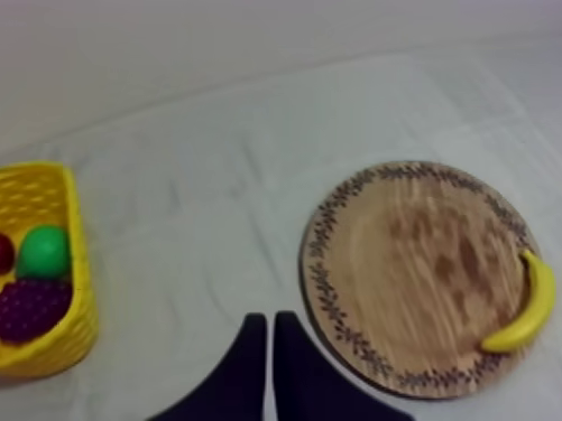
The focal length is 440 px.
**Question:** Say which is nearer to the lens: point (332, 207) or point (507, 345). Reply in plain English.
**Answer:** Point (507, 345), it seems.

**Question:** From the camera, how far is point (303, 58) (millimetres)? Reply in plain English.
**Answer:** It's roughly 646 mm from the lens.

**Question:** From the viewpoint of this shot, is point (268, 288) under 300 mm away?
**Answer:** no

**Question:** For my depth test, please say which of point (285, 26) and point (62, 26) is the farther object. Reply in plain English.
**Answer:** I think point (285, 26).

**Question:** Are the camera and point (144, 76) separated by more than 900 mm?
**Answer:** no

